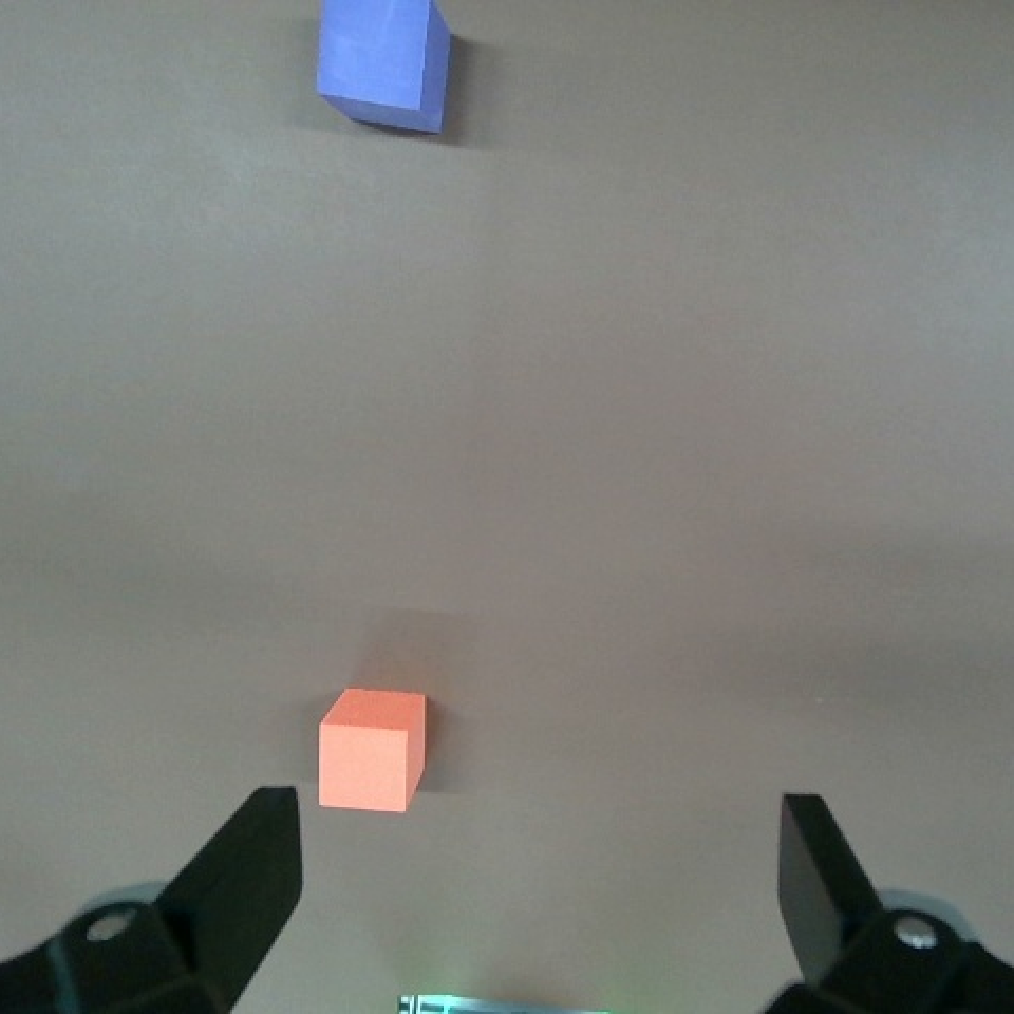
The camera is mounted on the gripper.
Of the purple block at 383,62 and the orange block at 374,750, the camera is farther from the orange block.
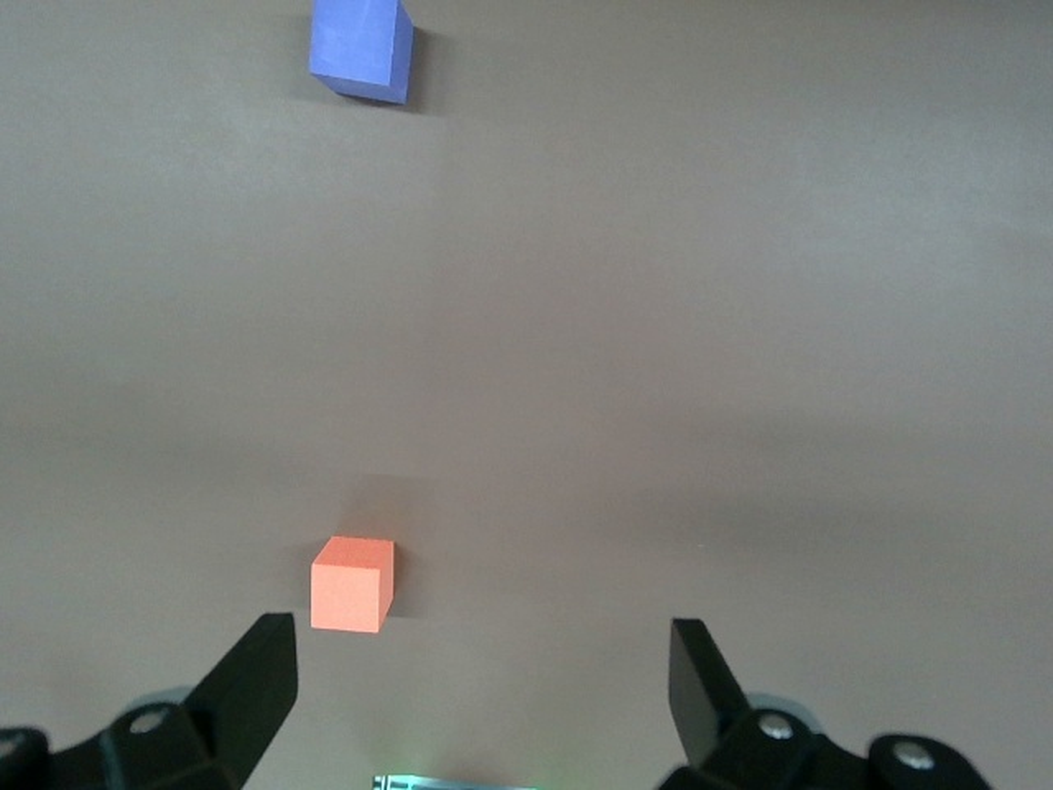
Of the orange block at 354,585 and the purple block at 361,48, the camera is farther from the orange block.
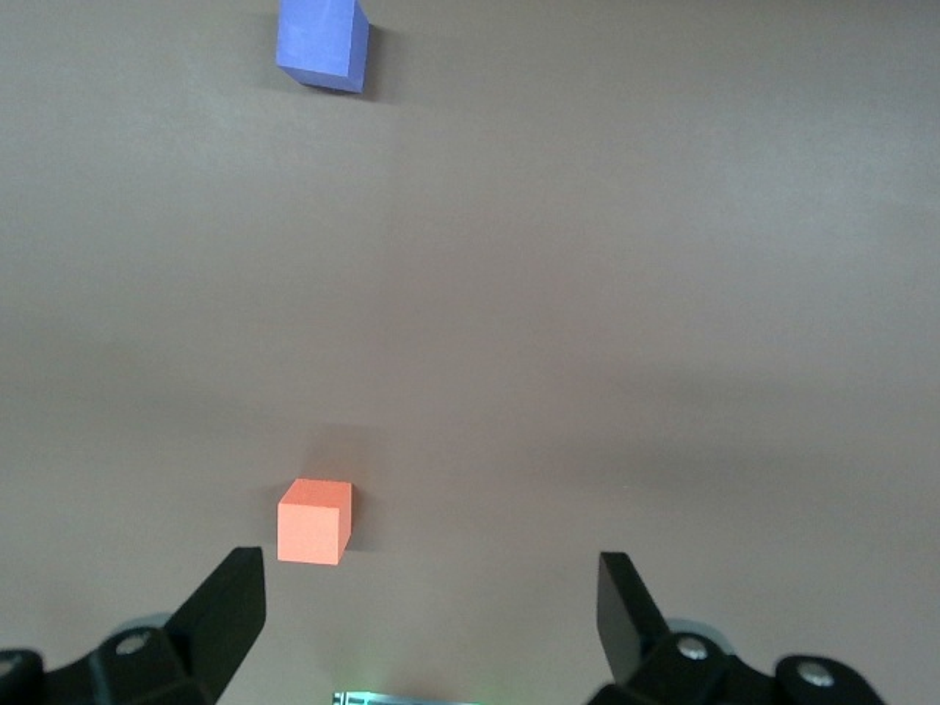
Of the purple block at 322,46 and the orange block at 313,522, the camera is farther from the orange block.
